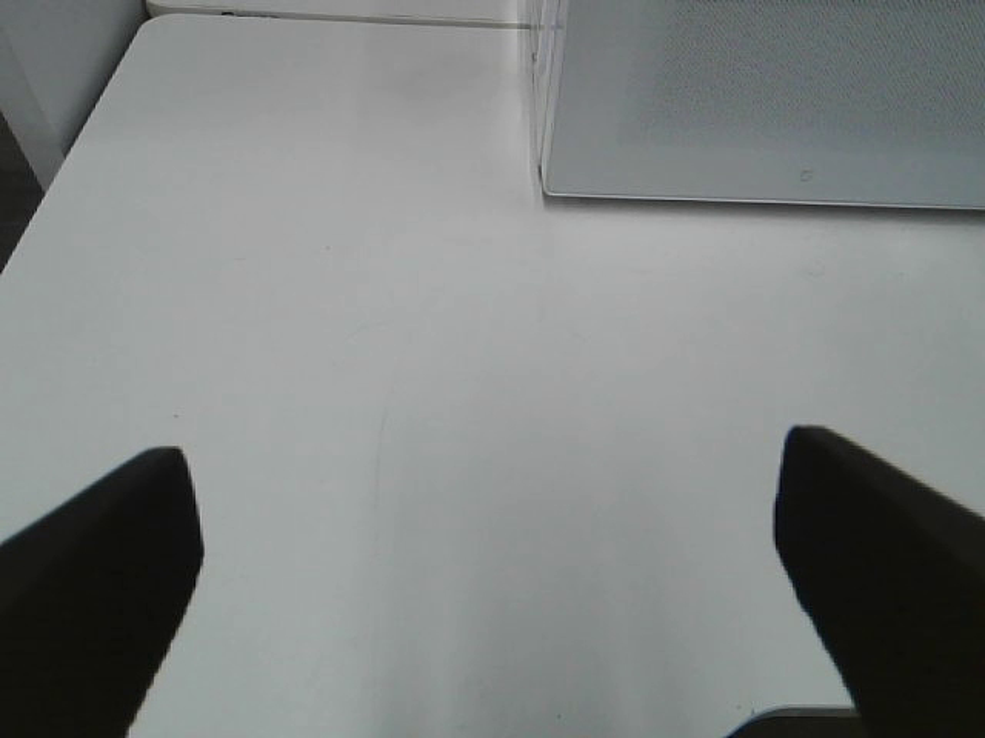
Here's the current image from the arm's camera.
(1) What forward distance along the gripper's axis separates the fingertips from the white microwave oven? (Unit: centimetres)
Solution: 38.8 cm
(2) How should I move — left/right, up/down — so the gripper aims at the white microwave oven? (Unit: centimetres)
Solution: 16.9 cm right; 4.1 cm up
